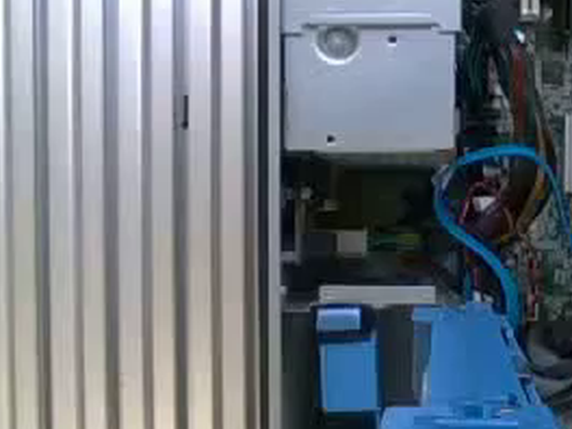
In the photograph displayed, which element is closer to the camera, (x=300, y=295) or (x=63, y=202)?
(x=300, y=295)

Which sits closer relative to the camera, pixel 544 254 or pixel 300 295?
pixel 300 295

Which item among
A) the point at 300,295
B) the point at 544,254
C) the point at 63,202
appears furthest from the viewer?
the point at 63,202

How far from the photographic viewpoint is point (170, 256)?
1.592 feet

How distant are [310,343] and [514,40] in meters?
0.166

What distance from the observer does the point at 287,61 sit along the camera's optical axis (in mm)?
317

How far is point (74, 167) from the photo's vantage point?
1.615 feet

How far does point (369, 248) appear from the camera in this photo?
1.263 ft

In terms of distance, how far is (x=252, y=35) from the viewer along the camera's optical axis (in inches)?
19.06

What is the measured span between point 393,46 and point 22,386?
30.2 centimetres

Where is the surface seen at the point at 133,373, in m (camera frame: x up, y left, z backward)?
(-0.089, 0.083, -0.487)

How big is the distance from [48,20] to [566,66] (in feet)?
0.931

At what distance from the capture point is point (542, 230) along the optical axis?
443mm

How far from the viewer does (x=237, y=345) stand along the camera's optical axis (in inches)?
18.93

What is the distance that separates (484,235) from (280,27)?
0.147 meters

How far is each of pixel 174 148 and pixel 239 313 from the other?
0.098 m

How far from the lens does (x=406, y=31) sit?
1.022 feet

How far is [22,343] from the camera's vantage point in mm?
493

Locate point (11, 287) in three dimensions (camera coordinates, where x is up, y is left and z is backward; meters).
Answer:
(-0.041, 0.150, -0.496)

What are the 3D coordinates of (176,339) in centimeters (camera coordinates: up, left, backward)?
(-6.9, 5.9, -48.5)

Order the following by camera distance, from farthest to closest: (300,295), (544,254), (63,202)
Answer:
(63,202)
(544,254)
(300,295)

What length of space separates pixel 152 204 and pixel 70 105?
0.233 ft
